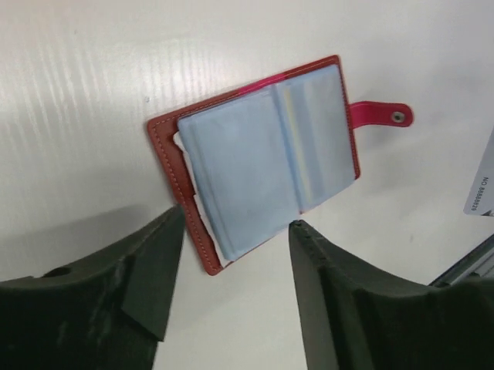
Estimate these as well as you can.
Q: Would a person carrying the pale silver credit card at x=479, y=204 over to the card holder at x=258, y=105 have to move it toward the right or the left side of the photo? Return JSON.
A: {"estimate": "left"}
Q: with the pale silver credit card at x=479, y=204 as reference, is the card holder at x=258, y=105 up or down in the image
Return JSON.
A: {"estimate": "up"}
